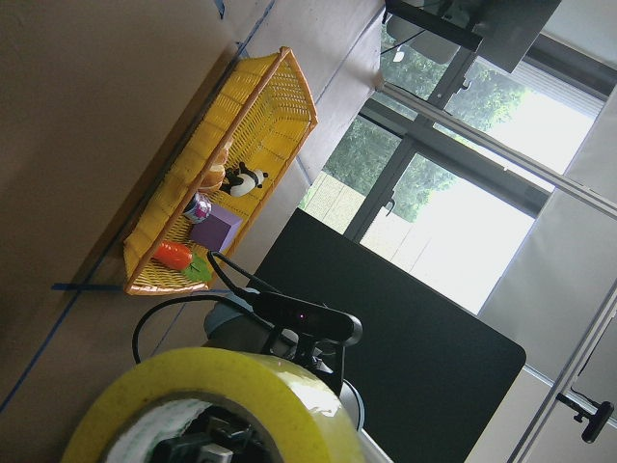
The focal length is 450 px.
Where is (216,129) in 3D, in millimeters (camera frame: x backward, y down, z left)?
(-613, -143, 127)

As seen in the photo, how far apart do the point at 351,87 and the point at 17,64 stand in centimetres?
96.3

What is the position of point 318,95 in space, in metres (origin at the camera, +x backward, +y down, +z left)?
(-1.018, -0.316, -0.022)

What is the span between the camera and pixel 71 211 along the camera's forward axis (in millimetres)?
507

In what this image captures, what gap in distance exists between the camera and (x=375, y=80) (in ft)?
4.58

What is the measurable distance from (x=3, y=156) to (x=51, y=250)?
15.2 cm

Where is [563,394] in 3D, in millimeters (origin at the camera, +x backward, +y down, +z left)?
(-1245, 446, -709)

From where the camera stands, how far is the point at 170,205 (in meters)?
0.61

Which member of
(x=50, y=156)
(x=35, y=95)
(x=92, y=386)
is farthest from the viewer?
(x=92, y=386)

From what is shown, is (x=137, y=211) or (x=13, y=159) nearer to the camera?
(x=13, y=159)

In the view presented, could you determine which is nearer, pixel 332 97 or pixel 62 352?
pixel 62 352

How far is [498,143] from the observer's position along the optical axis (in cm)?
134.8

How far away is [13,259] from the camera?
1.535ft

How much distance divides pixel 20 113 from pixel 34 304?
0.26 meters

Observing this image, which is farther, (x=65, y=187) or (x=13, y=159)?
(x=65, y=187)

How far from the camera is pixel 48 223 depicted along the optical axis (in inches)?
19.11

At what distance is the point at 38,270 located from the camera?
1.677ft

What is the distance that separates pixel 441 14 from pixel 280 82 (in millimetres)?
767

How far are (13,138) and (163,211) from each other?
0.767ft

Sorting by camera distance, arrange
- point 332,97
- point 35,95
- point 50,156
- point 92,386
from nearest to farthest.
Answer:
point 35,95 < point 50,156 < point 92,386 < point 332,97

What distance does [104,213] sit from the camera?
1.849 ft

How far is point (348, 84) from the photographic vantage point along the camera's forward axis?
1.17 meters

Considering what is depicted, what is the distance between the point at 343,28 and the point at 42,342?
78.7 cm
